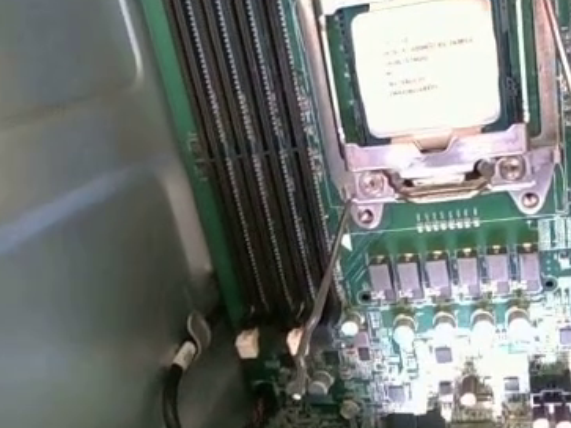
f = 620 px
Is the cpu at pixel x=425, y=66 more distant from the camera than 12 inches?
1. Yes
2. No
2
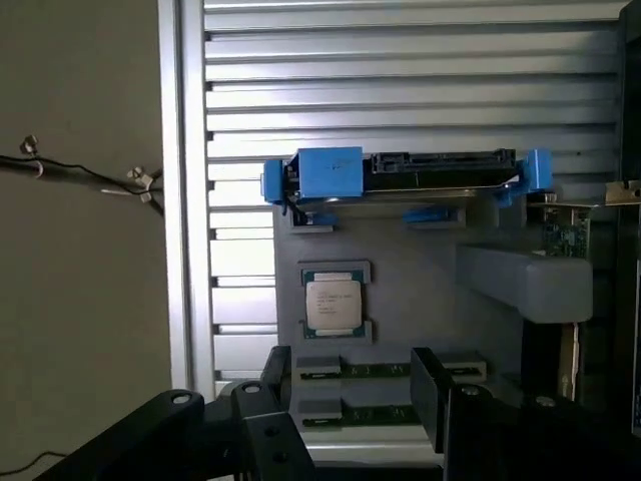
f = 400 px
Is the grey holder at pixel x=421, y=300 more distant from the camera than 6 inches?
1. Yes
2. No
1
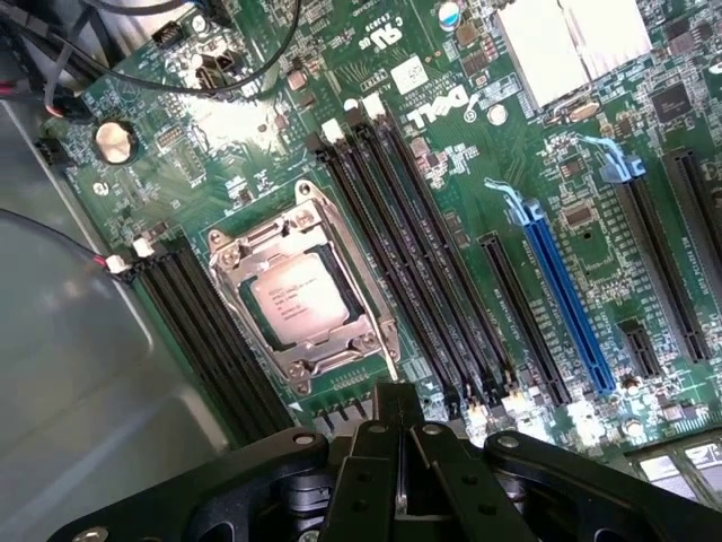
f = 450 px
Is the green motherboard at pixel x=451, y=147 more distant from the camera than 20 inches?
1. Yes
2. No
2
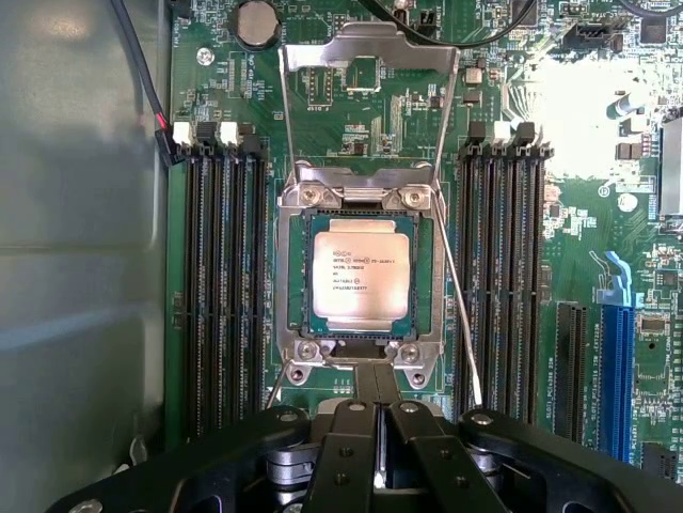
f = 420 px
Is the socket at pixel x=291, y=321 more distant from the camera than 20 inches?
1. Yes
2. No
2
